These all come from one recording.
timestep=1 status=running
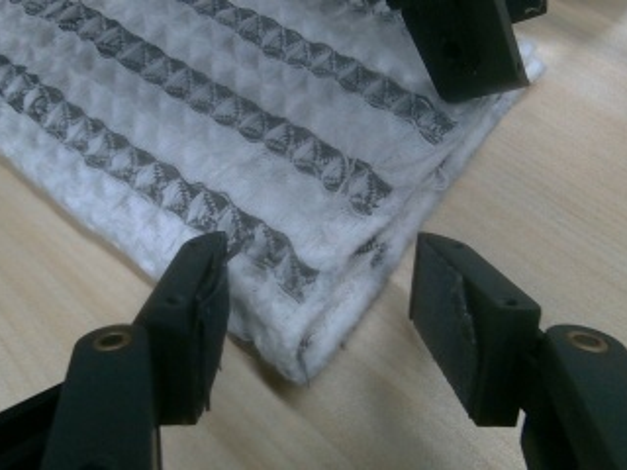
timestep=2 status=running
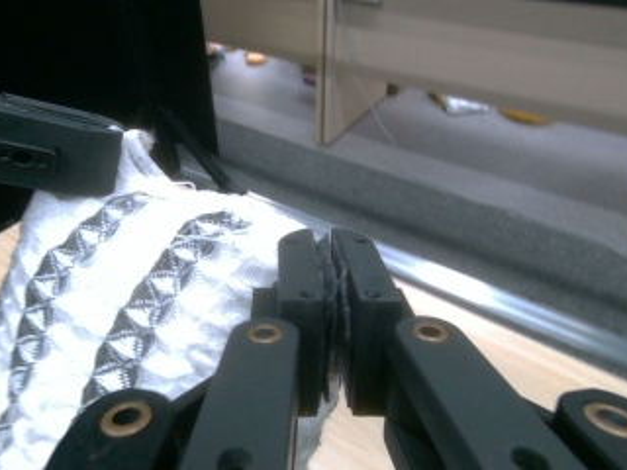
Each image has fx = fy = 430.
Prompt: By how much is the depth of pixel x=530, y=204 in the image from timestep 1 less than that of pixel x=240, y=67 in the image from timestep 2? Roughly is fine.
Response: 228 cm.

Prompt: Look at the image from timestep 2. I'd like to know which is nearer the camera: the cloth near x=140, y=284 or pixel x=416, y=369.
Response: Pixel x=416, y=369.

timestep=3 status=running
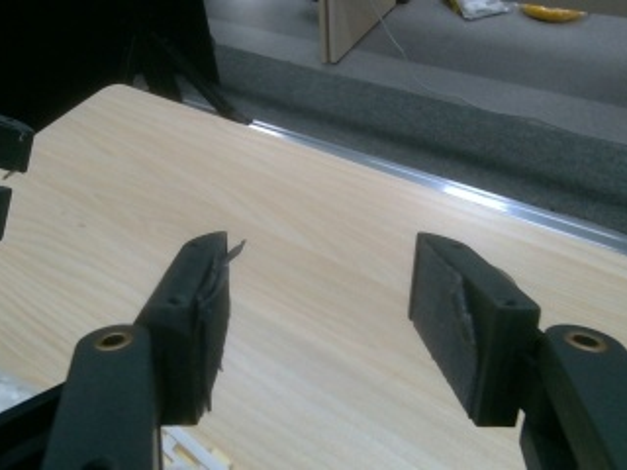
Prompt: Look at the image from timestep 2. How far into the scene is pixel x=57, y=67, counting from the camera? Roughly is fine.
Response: 110 cm.

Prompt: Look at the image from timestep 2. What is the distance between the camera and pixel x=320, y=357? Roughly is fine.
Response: 8 cm.

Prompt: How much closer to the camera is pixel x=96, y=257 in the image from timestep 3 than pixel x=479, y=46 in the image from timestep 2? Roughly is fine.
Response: 93 cm.

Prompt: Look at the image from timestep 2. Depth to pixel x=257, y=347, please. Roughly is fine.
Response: 6 cm.

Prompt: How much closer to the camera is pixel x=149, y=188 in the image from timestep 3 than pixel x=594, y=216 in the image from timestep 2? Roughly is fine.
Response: 104 cm.

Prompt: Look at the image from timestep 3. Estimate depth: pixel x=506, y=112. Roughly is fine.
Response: 144 cm.

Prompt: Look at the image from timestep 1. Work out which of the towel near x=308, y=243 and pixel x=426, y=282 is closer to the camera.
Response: Pixel x=426, y=282.

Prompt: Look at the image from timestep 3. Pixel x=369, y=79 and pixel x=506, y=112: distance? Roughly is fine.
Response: 49 cm.

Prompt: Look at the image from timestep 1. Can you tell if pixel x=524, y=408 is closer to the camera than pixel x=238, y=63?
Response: Yes.

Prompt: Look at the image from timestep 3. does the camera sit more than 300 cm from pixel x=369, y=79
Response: No.

